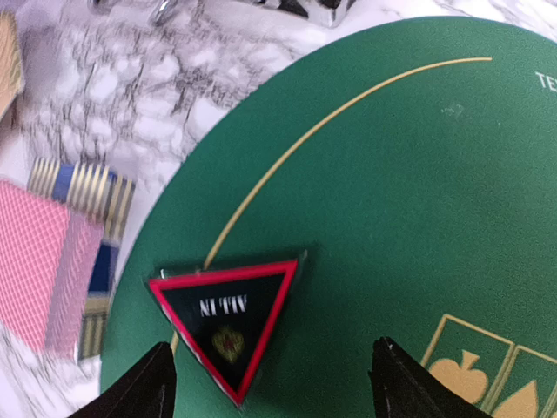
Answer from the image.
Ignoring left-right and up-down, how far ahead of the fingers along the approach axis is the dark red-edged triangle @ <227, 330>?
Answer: Still 12 millimeters.
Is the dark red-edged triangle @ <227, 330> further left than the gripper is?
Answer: Yes.
